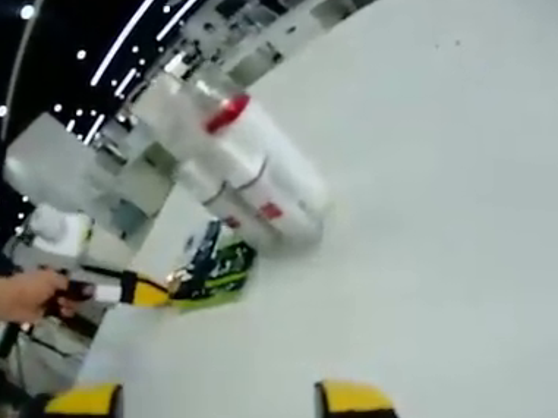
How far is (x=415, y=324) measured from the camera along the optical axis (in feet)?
0.502

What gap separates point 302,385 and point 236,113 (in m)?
0.195

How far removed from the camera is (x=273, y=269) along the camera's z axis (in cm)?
27.4

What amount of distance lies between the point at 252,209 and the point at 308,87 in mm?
390

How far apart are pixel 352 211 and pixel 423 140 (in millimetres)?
95

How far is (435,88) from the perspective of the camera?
28.2cm

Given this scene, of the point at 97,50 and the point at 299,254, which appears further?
the point at 97,50

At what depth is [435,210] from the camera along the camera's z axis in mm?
195

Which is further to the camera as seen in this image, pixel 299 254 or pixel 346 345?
pixel 299 254

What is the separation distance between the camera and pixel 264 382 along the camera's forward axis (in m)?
0.190

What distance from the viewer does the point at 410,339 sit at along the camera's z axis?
0.487 feet

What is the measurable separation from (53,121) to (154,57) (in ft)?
6.899

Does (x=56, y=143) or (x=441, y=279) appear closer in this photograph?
(x=441, y=279)

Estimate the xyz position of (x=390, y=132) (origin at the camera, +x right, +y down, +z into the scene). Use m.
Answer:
(0.114, -0.078, 0.289)

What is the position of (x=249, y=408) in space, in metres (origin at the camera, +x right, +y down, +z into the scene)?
(-0.015, 0.136, 0.179)

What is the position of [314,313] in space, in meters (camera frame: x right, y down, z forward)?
(0.027, 0.073, 0.208)

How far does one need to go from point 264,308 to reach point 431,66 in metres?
0.338

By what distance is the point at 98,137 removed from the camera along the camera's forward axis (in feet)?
14.265

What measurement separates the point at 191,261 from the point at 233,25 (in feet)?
17.782

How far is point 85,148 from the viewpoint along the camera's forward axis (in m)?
3.998

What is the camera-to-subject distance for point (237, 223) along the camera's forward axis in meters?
0.271

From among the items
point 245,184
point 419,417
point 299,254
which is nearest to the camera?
point 419,417

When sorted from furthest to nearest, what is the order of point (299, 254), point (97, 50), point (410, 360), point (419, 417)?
point (97, 50)
point (299, 254)
point (410, 360)
point (419, 417)
